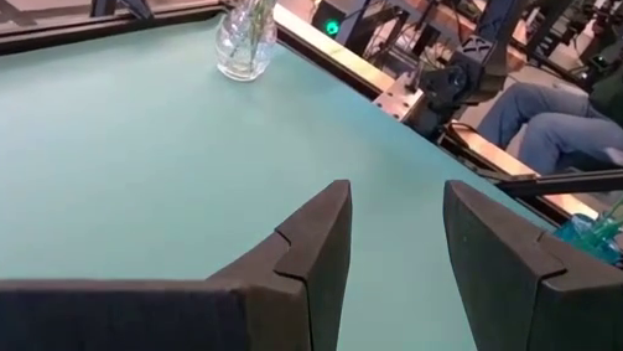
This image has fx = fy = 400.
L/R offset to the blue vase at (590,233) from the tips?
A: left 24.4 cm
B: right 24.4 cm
B
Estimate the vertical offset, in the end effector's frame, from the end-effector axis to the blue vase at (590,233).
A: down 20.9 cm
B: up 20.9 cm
A
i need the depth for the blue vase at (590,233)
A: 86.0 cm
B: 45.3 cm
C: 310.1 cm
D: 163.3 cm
B
